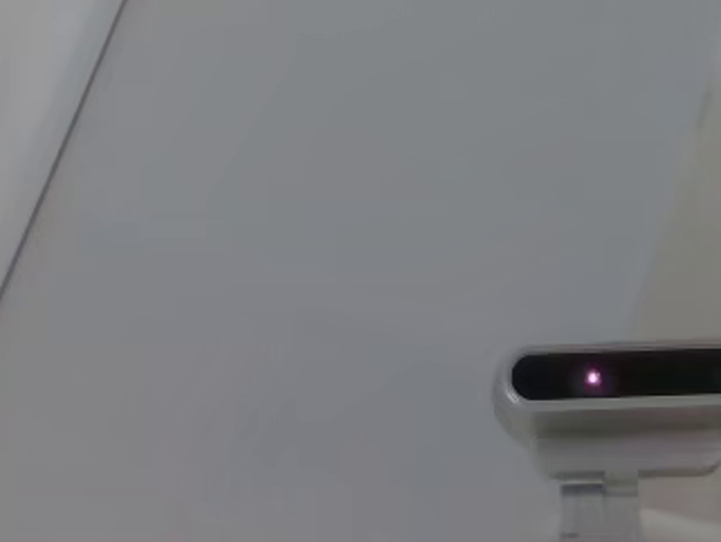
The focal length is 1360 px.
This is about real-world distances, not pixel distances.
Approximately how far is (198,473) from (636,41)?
370mm

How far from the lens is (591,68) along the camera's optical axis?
2.702ft

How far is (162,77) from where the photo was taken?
0.86 m

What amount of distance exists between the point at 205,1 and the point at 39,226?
174 mm

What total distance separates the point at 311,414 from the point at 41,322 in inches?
6.95

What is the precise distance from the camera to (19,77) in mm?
789

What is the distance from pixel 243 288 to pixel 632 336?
0.23m

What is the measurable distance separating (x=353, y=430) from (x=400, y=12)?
0.26 meters

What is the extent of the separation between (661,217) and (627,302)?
2.18 inches

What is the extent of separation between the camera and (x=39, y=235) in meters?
0.86

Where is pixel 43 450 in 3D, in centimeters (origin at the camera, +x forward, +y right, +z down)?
(84.7, -19.0, 10.7)

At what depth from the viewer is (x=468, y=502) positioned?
0.81 meters

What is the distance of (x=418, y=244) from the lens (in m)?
0.83

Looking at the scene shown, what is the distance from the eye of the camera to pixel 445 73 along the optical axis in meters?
0.83

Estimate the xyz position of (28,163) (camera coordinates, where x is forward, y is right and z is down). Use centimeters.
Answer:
(83.7, -20.0, -6.6)

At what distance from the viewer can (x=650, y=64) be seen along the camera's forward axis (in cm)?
82.0

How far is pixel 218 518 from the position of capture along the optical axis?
2.715 ft

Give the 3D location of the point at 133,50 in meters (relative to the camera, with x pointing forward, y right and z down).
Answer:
(0.863, -0.143, -0.139)
